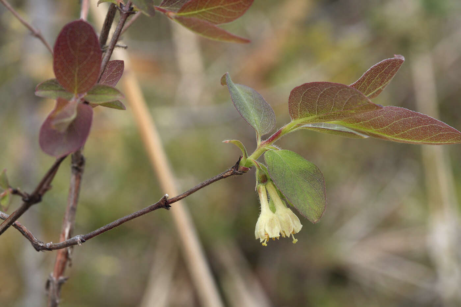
### The brown branch @ (138, 214) is less than 7 inches from camera, true? Write 1 for yes and 0 for no.
1

### Give the depth of the pair of flowers @ (275, 217) relative to the camera. Measure in inches.
4.5 inches

### Which one is closer up, the leaf pair at node @ (76, 89) or the tubular flower @ (266, 219)?
the leaf pair at node

### Work out how far point (307, 169) is from the camera's viewpoint. Measure in inches.
4.1 inches

### I'd like the distance from the camera to the young leaf @ (327, 102). Measure in inches.
3.9 inches

### Camera-to-point (310, 111) range? Measure in inches.
4.0 inches

